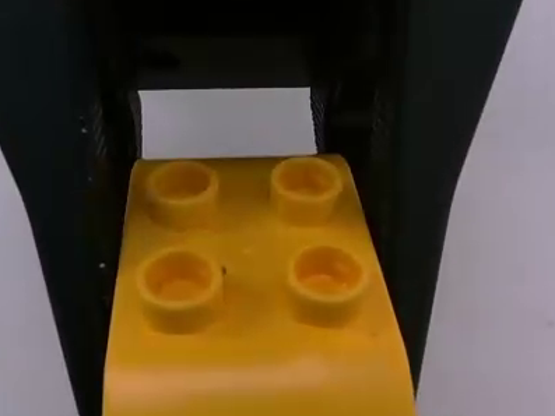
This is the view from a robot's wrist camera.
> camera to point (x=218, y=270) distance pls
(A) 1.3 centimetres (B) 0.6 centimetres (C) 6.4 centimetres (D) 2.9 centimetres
C
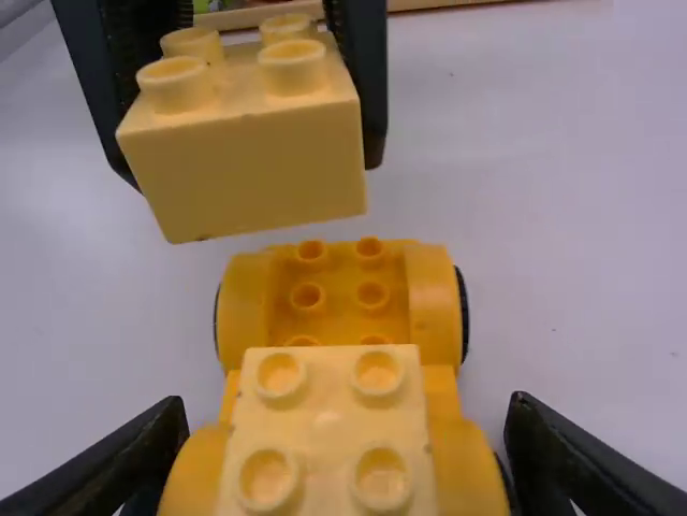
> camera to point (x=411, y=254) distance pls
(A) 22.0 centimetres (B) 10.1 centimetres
B
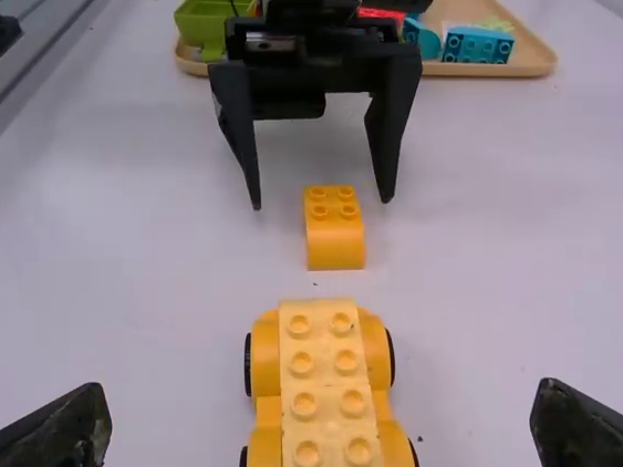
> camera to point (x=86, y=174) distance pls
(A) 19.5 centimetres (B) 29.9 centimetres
B
